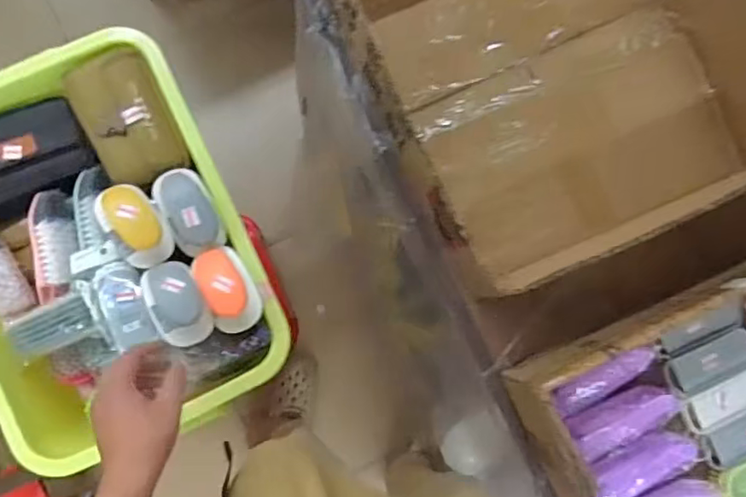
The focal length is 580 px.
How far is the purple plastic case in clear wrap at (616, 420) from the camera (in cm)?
69.1
